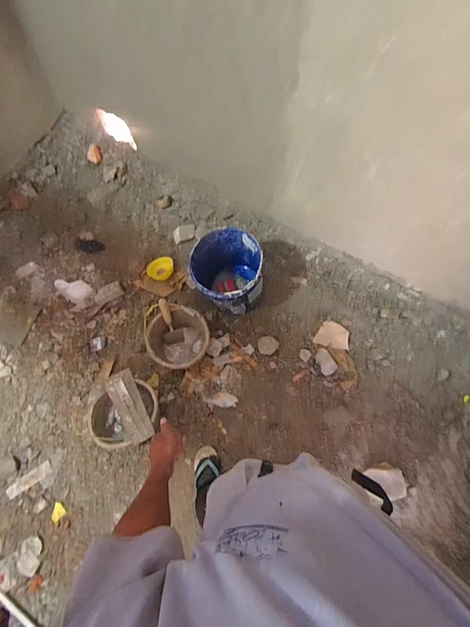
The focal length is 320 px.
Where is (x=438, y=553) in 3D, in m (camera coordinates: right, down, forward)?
(0.703, 0.827, 1.108)

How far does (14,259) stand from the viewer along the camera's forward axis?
61.95 inches

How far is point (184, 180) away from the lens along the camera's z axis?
5.796 ft

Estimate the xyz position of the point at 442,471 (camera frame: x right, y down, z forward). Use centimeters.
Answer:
(78.0, 59.2, 120.6)

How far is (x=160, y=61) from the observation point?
131.5 cm

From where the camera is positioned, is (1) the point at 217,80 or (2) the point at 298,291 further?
(2) the point at 298,291

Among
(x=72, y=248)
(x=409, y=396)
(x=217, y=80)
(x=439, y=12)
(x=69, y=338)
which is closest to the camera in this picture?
(x=439, y=12)

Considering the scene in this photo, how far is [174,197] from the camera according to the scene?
177.8 centimetres

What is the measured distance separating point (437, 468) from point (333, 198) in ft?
3.68

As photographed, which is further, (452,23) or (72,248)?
(72,248)

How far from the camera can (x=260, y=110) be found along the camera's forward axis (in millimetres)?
1182

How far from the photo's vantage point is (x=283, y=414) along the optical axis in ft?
4.37

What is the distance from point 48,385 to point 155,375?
444 millimetres

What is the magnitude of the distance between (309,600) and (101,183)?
1.95 metres

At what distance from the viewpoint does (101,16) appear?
128.6 centimetres

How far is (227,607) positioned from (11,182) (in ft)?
6.98

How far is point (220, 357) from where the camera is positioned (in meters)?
1.44

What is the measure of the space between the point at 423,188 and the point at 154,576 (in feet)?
4.12

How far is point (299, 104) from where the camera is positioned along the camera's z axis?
1069 mm

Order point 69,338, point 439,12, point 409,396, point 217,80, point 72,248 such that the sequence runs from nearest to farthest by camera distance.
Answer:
point 439,12 < point 217,80 < point 409,396 < point 69,338 < point 72,248

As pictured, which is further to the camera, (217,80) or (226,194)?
(226,194)

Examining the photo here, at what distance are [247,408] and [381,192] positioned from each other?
986mm

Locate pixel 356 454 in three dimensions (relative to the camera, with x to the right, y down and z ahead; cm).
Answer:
(47.8, 55.4, 126.8)
